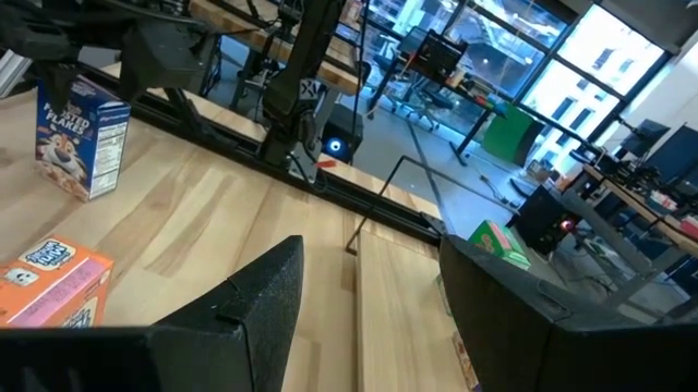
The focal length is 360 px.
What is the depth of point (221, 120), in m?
0.705
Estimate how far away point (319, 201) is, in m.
0.641
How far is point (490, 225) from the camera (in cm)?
46.8
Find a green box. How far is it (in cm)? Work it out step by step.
Location: (493, 237)
Edge pixels: (476, 229), (524, 253)
Span in the image = sqrt((524 - 476)^2 + (253 - 229)^2) = 54 px
True span: about 6.7 cm
Distance = focal length * true span / span in the image = 360 * 6.7 / 54 = 44.7 cm
